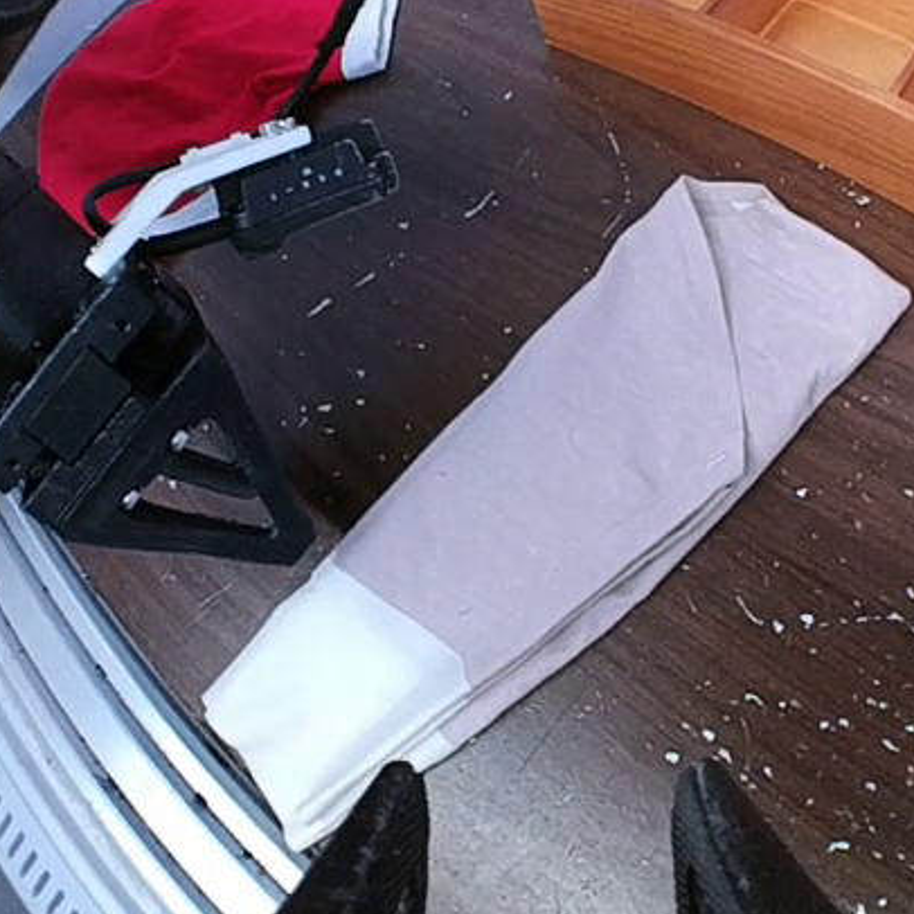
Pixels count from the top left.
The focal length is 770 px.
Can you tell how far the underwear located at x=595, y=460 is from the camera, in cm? 24.9
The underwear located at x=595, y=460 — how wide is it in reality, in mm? 90
